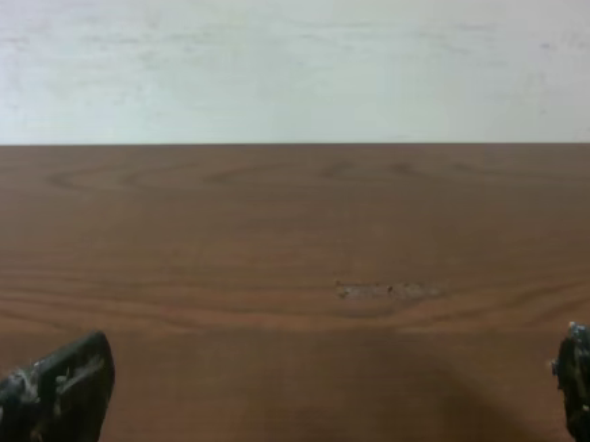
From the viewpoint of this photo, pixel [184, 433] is two hundred sixty-four millimetres away.
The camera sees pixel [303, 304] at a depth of three hundred fifty millimetres.
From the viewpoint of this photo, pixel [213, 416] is two hundred seventy-one millimetres away.
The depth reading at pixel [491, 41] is five hundred twenty millimetres.
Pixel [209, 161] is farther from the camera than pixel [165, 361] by two hundred sixty-nine millimetres.
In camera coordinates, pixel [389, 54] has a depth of five hundred thirty-nine millimetres.
